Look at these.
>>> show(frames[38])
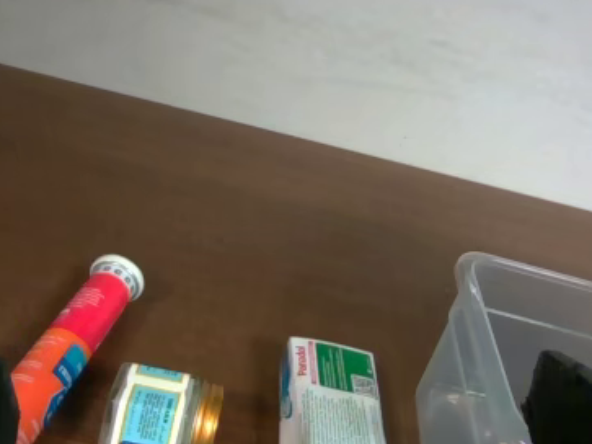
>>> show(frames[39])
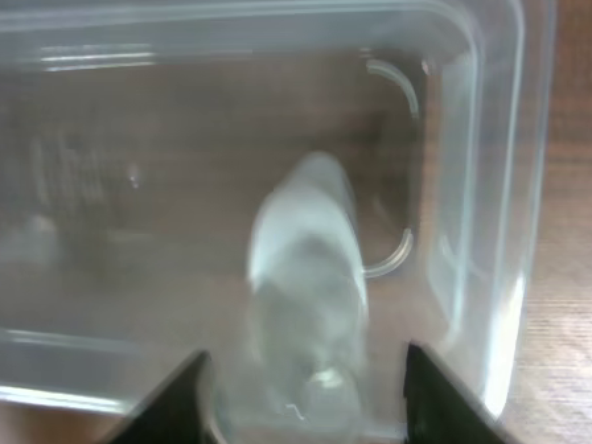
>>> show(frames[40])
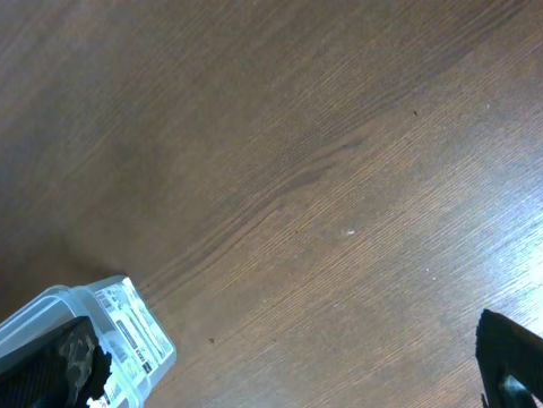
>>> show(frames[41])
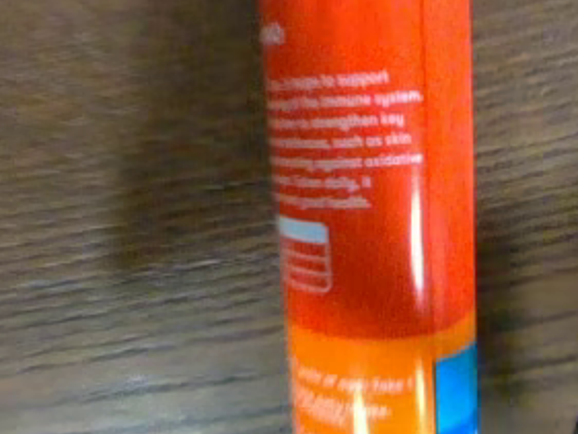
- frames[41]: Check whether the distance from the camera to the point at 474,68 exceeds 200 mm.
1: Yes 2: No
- 2
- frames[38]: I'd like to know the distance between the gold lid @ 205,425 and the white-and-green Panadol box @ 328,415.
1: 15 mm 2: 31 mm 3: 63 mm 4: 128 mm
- 3
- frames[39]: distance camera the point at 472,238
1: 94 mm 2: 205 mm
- 2
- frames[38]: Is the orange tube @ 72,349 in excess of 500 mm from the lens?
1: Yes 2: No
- 2
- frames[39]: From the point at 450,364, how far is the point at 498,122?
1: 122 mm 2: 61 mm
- 1
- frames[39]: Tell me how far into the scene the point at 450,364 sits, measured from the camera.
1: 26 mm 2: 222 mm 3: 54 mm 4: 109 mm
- 2
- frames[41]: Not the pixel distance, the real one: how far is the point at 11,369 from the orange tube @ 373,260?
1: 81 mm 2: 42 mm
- 1
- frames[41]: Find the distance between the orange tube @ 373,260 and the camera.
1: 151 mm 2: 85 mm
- 2
